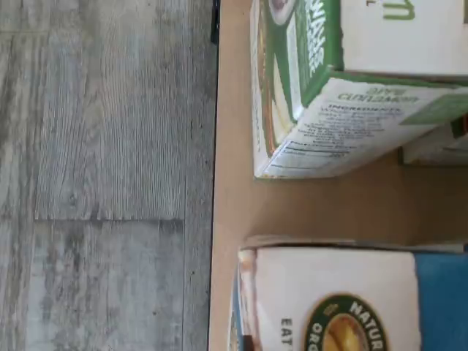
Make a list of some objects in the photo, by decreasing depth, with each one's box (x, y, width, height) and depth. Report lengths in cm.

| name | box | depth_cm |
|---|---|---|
| green and white box | [401, 116, 67, 50] | 26.8 |
| green and white box | [250, 0, 218, 178] | 13.3 |

